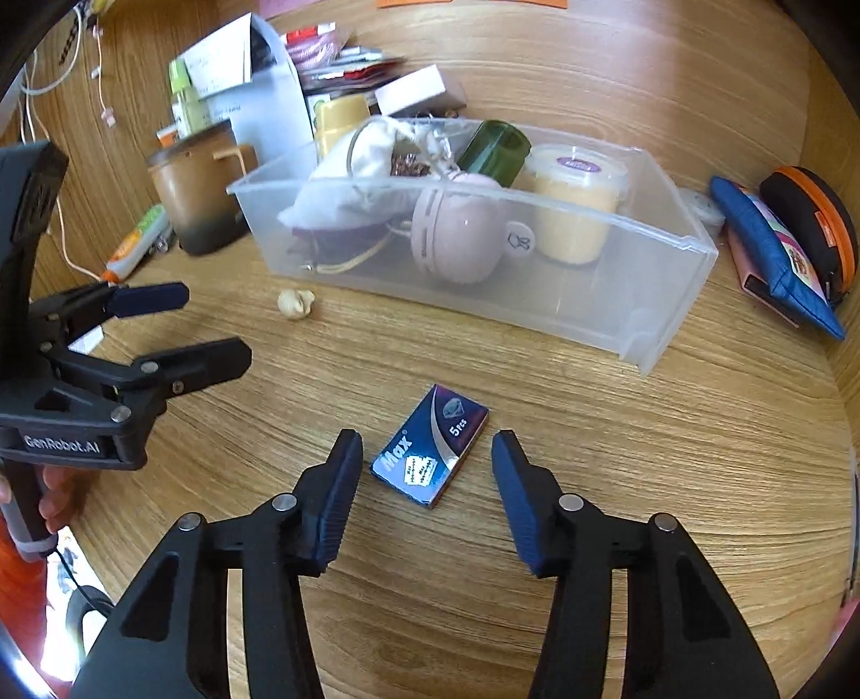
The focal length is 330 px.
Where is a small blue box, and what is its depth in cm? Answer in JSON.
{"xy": [430, 447], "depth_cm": 12.3}
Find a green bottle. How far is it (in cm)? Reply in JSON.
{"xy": [495, 145], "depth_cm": 18.4}
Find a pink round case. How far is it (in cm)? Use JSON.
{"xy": [457, 237], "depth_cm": 13.8}
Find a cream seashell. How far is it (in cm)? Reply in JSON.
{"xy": [296, 304], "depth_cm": 17.4}
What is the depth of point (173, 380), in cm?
9.5
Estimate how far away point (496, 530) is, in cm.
10.7
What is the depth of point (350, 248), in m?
0.17
